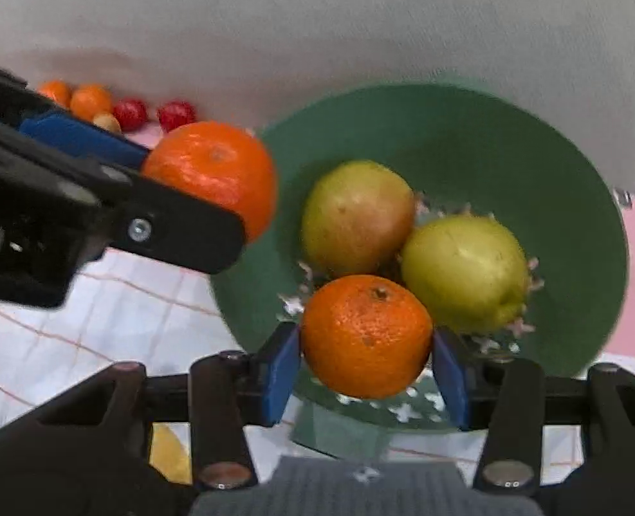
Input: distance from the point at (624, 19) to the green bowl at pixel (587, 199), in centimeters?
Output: Around 13.1 cm.
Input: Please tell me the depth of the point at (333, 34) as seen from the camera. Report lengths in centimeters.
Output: Around 30.0 cm.
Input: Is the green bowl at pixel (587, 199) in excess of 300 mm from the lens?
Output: No.
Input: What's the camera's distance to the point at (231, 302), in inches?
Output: Around 8.3 in.
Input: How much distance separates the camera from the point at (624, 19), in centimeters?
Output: Around 22.6 cm.
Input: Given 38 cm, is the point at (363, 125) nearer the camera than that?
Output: Yes.
